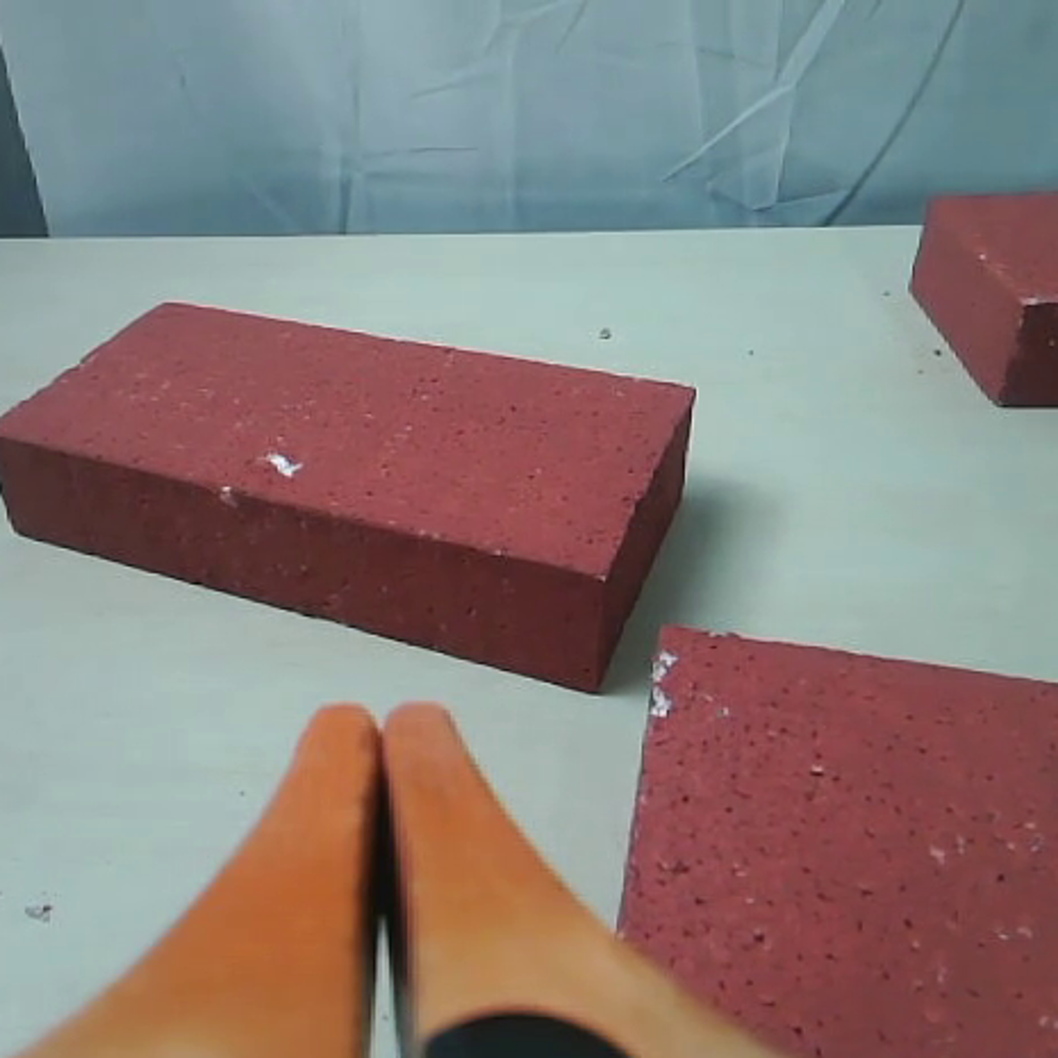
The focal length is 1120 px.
Determine the length of the brick seen at x=458, y=501. Use meters. Answer: around 0.242 m
